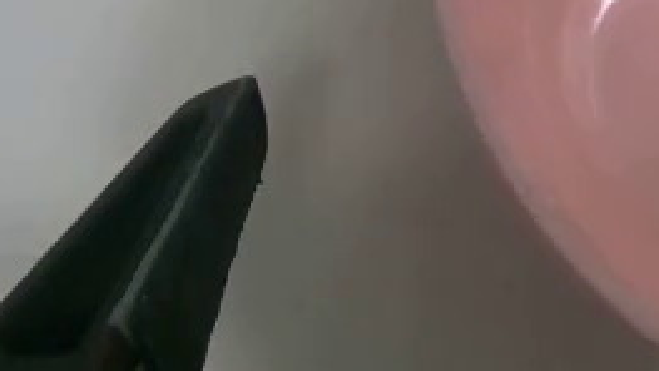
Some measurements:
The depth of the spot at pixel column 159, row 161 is 0.110m.
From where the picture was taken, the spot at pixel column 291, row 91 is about 0.191m away.
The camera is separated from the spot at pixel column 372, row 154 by 0.187m.
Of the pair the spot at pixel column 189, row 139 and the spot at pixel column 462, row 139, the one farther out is the spot at pixel column 462, row 139.
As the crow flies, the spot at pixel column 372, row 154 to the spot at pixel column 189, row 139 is 0.077m.
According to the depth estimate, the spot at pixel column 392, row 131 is 0.188m from the camera.
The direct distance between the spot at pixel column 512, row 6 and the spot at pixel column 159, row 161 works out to 0.085m.
